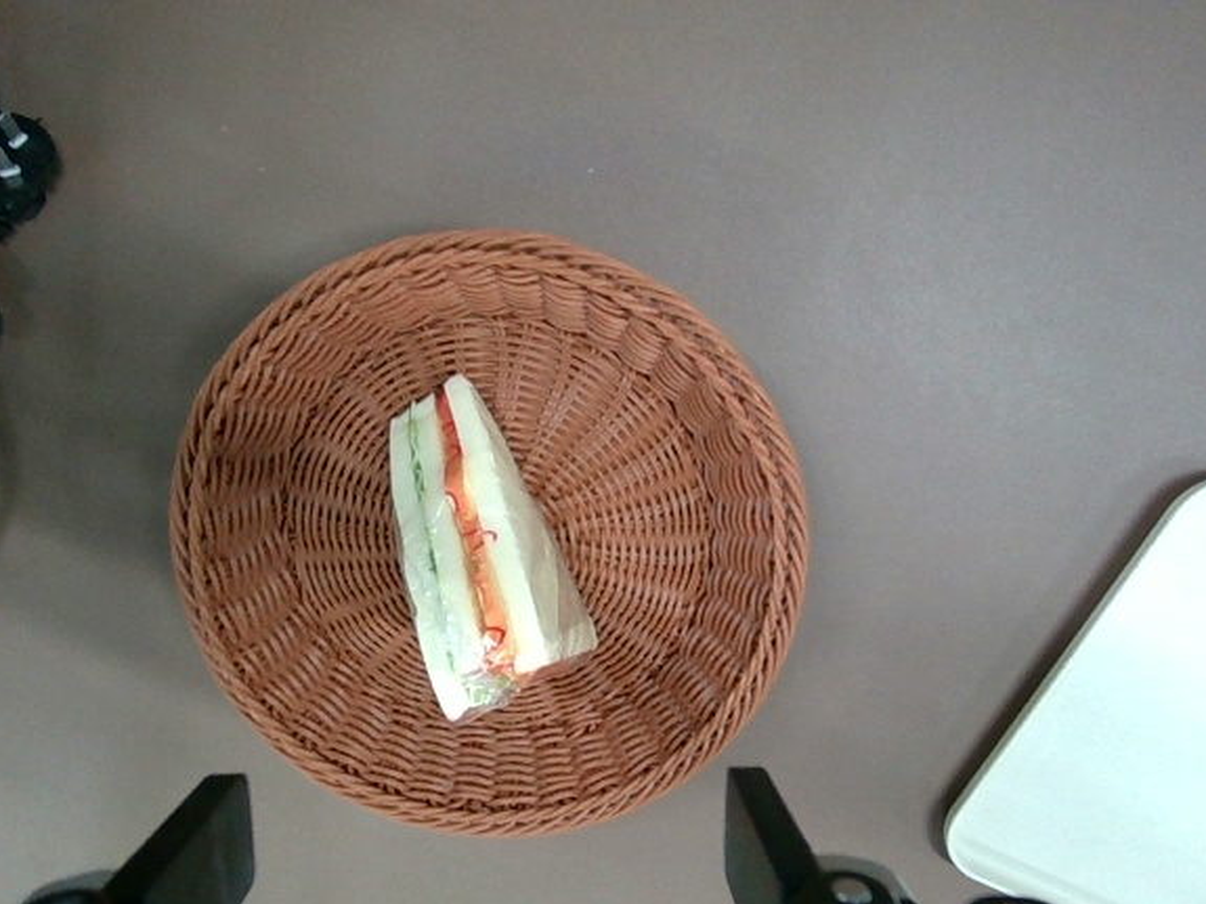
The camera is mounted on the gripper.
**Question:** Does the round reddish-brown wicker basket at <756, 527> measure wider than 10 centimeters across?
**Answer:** yep

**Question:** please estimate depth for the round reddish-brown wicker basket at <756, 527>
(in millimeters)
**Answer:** 376 millimeters from the camera.

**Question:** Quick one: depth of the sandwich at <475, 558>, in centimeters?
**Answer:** That's 32.9 centimeters.

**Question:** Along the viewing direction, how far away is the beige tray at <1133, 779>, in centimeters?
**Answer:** Roughly 45.9 centimeters from the viewpoint.

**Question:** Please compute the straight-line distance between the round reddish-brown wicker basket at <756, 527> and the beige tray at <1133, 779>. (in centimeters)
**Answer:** roughly 28.5 centimeters

